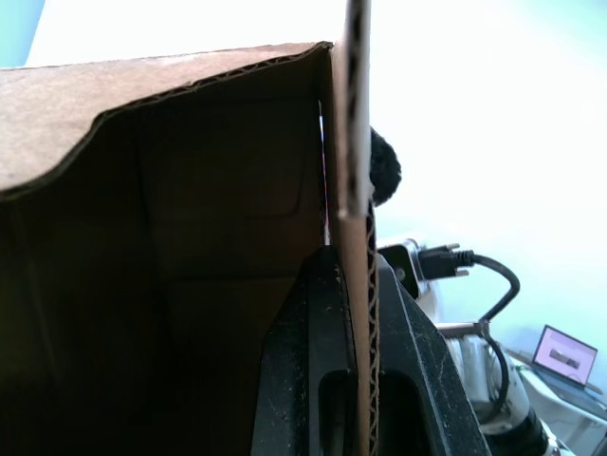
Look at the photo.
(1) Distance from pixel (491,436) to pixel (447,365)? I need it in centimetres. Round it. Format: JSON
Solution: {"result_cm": 33}
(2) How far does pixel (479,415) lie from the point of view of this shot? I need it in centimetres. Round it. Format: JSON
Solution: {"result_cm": 31}
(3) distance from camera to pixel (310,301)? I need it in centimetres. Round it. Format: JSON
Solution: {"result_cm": 7}
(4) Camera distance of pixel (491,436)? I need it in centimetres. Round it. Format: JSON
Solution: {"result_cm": 31}
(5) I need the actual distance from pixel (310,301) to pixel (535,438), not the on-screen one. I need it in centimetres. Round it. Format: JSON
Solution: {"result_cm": 36}
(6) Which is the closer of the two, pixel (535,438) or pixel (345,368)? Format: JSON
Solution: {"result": "pixel (345,368)"}
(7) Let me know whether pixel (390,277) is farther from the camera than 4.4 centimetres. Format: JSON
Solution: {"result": true}
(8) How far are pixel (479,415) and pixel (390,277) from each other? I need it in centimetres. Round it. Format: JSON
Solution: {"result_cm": 30}
